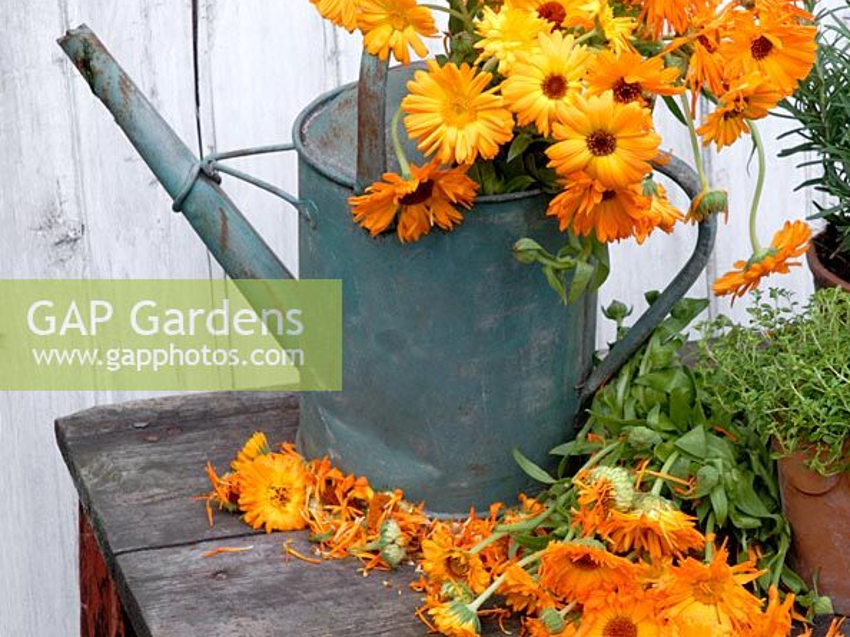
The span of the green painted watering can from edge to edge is thirty-nine centimetres.
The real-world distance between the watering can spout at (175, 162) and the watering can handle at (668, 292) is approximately thirty-two centimetres.
